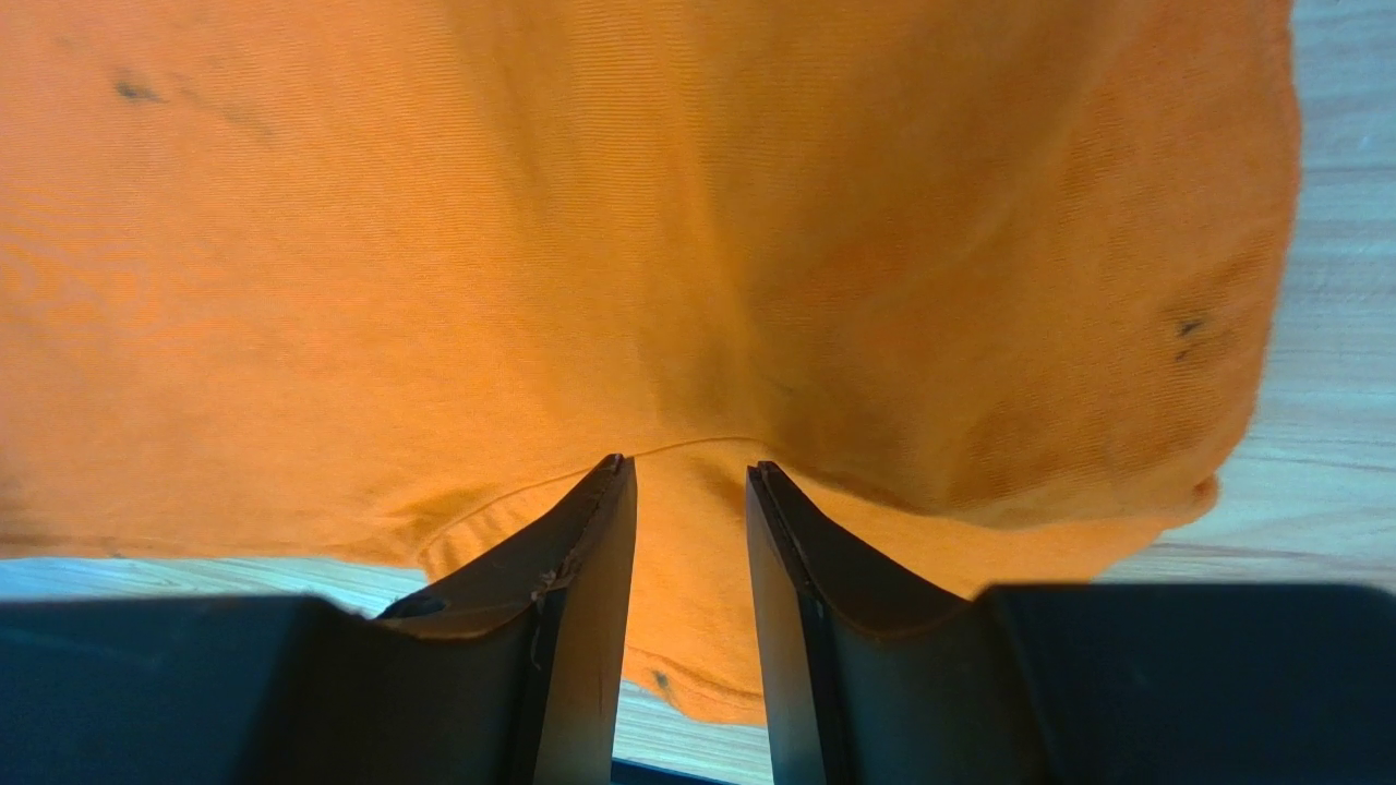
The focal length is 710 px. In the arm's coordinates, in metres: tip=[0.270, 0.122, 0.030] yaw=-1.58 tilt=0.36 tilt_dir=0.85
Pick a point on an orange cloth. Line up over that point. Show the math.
Orange cloth: pixel (438, 246)
Spot straight below the gripper: (709, 417)
Error right in the picture: about -0.060 m
Error up in the picture: about 0.037 m
Picture right, in the arm's axes = (cos(yaw), sin(yaw)) = (cos(-1.58), sin(-1.58)) = (-0.009, -1.000)
Picture up, in the arm's axes = (-sin(yaw), cos(yaw)) = (1.000, -0.009)
Move = error right * picture right + error up * picture up = -0.060 * (-0.009, -1.000) + 0.037 * (1.000, -0.009) = (0.038, 0.060) m
New position = tip + move = (0.270, 0.122) + (0.038, 0.060) = (0.308, 0.182) m
Length of the move = sqrt(0.038^2 + 0.060^2) = 0.071 m
Already lined up (within 0.02 m)? 0.071 >= 0.02, so no
